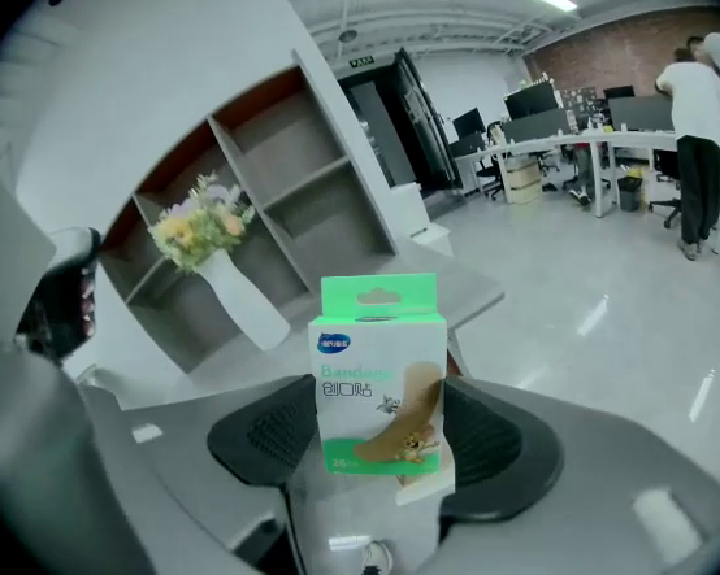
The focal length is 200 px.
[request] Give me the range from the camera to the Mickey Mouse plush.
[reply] I can't tell, because I don't see any Mickey Mouse plush.
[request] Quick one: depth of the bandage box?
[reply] Its depth is about 0.07 meters.
